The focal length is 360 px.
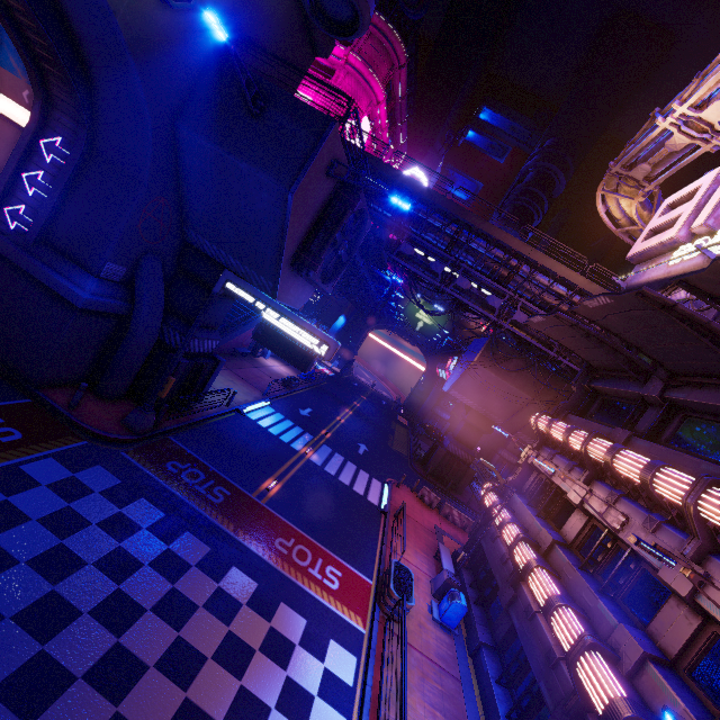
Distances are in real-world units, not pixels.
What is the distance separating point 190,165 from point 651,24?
2944 inches

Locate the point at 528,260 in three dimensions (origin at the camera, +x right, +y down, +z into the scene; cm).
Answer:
(1190, -704, 2547)

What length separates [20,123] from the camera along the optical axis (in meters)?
14.4

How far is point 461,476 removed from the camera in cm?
3369

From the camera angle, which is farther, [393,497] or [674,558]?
[393,497]

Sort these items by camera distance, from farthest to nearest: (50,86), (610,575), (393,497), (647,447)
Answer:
(393,497)
(50,86)
(647,447)
(610,575)

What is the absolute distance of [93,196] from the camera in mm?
13109

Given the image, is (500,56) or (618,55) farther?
(500,56)

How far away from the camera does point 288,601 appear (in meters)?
11.2

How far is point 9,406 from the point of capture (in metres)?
11.8

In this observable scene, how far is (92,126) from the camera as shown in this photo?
1268 centimetres

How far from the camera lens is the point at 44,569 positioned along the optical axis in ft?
26.4

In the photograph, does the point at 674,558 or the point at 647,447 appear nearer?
the point at 674,558

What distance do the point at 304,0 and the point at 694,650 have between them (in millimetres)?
21569

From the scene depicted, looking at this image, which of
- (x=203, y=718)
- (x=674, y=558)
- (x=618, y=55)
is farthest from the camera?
(x=618, y=55)

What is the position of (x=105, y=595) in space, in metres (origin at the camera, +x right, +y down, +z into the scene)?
(-5.86, 5.42, 8.28)

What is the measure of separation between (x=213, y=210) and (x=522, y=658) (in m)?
19.6

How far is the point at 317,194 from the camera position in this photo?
13312mm

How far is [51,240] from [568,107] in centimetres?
7649

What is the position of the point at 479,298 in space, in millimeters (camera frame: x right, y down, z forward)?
(9173, -4694, 27562)

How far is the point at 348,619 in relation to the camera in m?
11.9

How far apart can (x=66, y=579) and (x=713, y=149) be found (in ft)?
93.0

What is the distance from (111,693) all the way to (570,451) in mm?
16257
